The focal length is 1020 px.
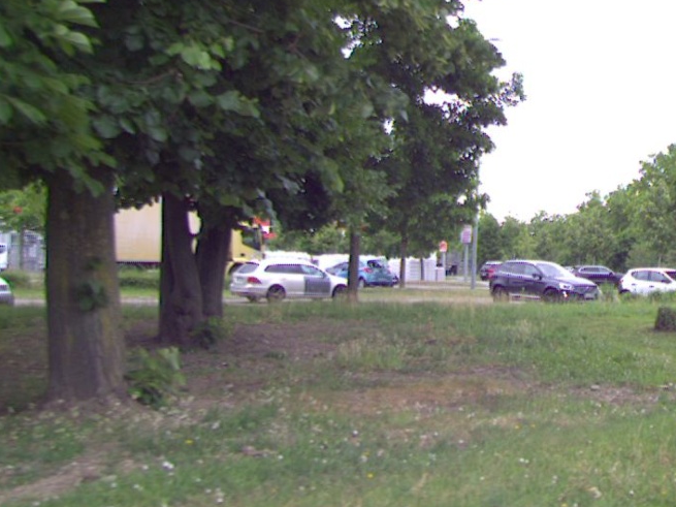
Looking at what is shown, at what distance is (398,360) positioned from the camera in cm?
1374

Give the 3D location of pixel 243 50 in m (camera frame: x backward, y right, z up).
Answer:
(-8.51, -0.72, 1.56)

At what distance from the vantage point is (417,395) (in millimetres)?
10913

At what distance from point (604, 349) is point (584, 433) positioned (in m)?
7.43

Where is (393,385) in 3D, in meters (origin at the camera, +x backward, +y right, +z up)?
(-11.58, 0.65, -1.43)

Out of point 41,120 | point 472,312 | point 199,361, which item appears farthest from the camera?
point 472,312

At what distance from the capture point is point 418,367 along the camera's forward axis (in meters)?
13.5

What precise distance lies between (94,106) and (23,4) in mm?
1669

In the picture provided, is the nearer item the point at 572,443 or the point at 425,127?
the point at 572,443

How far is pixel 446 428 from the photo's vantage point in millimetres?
8573

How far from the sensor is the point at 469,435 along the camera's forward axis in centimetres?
830

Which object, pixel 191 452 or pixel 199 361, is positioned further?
pixel 199 361

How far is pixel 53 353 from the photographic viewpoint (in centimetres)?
944

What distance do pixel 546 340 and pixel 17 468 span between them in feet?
34.3

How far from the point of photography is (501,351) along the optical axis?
50.3 feet

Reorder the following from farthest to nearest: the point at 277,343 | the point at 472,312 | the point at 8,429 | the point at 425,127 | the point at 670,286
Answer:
the point at 670,286
the point at 425,127
the point at 472,312
the point at 277,343
the point at 8,429

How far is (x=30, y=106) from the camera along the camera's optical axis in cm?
665

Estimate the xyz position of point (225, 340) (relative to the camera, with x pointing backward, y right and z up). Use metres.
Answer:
(-16.68, -1.69, -1.33)

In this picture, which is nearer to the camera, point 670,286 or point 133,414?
point 133,414

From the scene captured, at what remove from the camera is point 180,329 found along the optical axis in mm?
16315

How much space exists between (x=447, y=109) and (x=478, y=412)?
17731mm

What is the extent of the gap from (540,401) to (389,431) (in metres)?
2.53

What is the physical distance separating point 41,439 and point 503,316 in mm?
14211
